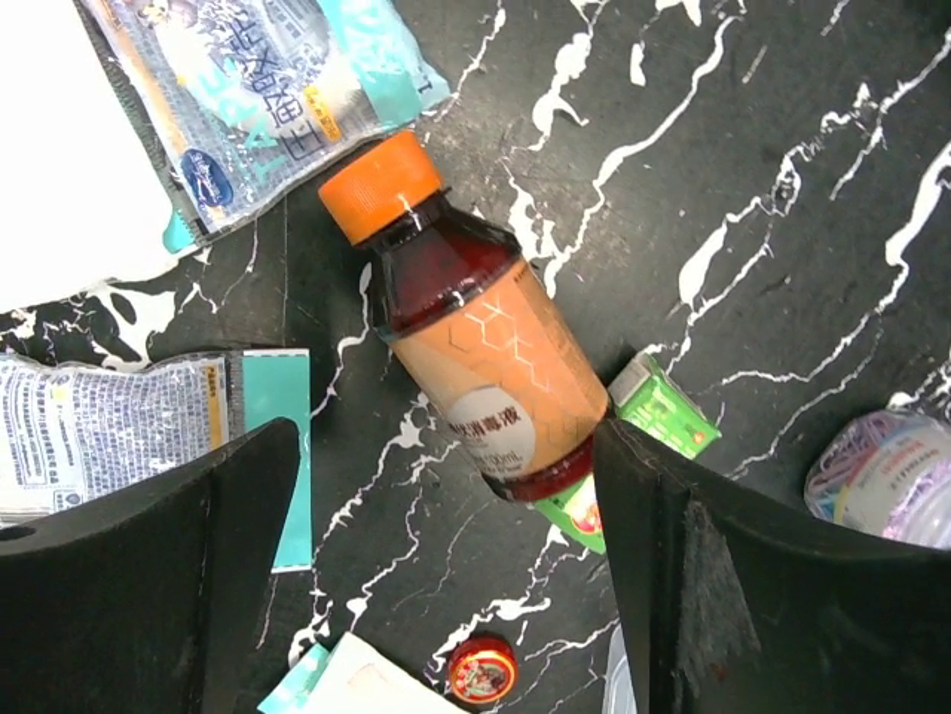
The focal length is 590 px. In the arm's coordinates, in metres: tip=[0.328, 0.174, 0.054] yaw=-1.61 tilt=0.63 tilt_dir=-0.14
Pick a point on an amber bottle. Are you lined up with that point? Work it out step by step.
Amber bottle: pixel (476, 357)
Going straight down, the gripper lands at: (443, 421)
Offset right in the picture: about 0.007 m
Offset up in the picture: about 0.019 m
Picture right, in the arm's axes = (cos(yaw), sin(yaw)) = (cos(-1.61), sin(-1.61)) = (-0.039, -0.999)
Picture up, in the arm's axes = (-sin(yaw), cos(yaw)) = (0.999, -0.039)
Move = offset right * picture right + offset up * picture up = 0.007 * (-0.039, -0.999) + 0.019 * (0.999, -0.039) = (0.019, -0.008) m
Target = tip + move = (0.328, 0.174) + (0.019, -0.008) = (0.347, 0.166) m
Length of the move = sqrt(0.019^2 + (-0.008)^2) = 0.021 m
Lined up (within 0.02 m)? 0.021 >= 0.02, so no
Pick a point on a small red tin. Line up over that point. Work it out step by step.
Small red tin: pixel (485, 670)
Going straight down, the gripper lands at: (443, 421)
Offset right in the picture: about 0.016 m
Offset up in the picture: about -0.111 m
Picture right, in the arm's axes = (cos(yaw), sin(yaw)) = (cos(-1.61), sin(-1.61)) = (-0.039, -0.999)
Picture up, in the arm's axes = (-sin(yaw), cos(yaw)) = (0.999, -0.039)
Move = offset right * picture right + offset up * picture up = 0.016 * (-0.039, -0.999) + (-0.111) * (0.999, -0.039) = (-0.112, -0.012) m
Target = tip + move = (0.328, 0.174) + (-0.112, -0.012) = (0.216, 0.162) m
Length of the move = sqrt((-0.112)^2 + (-0.012)^2) = 0.113 m
Lined up before moving (within 0.02 m)? 0.113 >= 0.02, so no
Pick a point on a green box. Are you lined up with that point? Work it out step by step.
Green box: pixel (661, 408)
Going straight down, the gripper lands at: (443, 421)
Offset right in the picture: about 0.067 m
Offset up in the picture: about -0.003 m
Picture right, in the arm's axes = (cos(yaw), sin(yaw)) = (cos(-1.61), sin(-1.61)) = (-0.039, -0.999)
Picture up, in the arm's axes = (-sin(yaw), cos(yaw)) = (0.999, -0.039)
Move = offset right * picture right + offset up * picture up = 0.067 * (-0.039, -0.999) + (-0.003) * (0.999, -0.039) = (-0.006, -0.067) m
Target = tip + move = (0.328, 0.174) + (-0.006, -0.067) = (0.322, 0.107) m
Length of the move = sqrt((-0.006)^2 + (-0.067)^2) = 0.067 m
Lined up (within 0.02 m)? 0.067 >= 0.02, so no
